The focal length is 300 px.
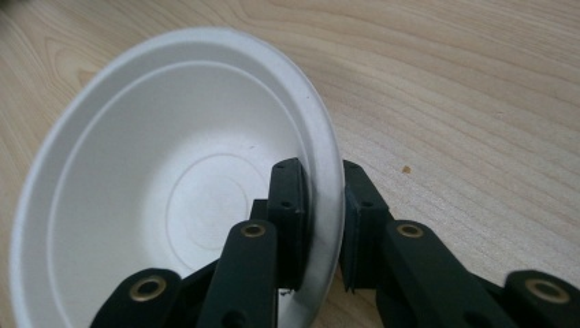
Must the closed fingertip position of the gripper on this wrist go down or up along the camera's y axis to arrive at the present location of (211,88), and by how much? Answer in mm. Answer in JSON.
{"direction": "up", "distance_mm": 38}

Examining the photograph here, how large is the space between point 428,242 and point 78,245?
0.394 ft

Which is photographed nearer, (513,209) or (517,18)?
(513,209)

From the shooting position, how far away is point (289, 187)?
0.260 ft

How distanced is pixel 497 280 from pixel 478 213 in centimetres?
2.3

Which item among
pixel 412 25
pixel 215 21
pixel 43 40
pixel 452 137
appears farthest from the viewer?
pixel 43 40

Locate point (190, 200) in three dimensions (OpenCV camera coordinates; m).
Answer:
(-0.045, 0.017, 0.137)

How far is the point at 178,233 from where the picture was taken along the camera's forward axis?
0.13 metres

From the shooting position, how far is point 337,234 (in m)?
0.08

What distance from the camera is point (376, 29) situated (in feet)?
0.49

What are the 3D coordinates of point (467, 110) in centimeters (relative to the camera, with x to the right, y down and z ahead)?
(7.3, -2.2, 12.2)

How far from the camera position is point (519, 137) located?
0.11 metres

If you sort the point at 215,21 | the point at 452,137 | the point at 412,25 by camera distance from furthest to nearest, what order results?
the point at 215,21, the point at 412,25, the point at 452,137

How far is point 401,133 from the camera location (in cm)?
12.8

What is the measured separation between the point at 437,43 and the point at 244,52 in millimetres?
93

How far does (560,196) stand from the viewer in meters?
0.10

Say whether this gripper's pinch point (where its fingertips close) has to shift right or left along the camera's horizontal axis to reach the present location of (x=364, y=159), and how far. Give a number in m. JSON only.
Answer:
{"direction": "right", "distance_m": 0.024}

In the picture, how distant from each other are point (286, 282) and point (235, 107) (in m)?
0.08

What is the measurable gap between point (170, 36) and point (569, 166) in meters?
0.15

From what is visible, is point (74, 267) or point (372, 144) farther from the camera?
point (372, 144)

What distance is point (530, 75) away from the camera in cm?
11.8

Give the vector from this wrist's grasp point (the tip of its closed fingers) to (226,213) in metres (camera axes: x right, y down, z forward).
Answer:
(-0.036, 0.015, 0.014)

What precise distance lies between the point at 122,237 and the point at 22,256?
3.6 centimetres

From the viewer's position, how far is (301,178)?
0.09 metres

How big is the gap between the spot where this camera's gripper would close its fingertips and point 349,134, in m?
0.04

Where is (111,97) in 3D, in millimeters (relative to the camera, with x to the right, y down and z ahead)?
(-75, -28, 125)

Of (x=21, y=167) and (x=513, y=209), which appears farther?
(x=21, y=167)
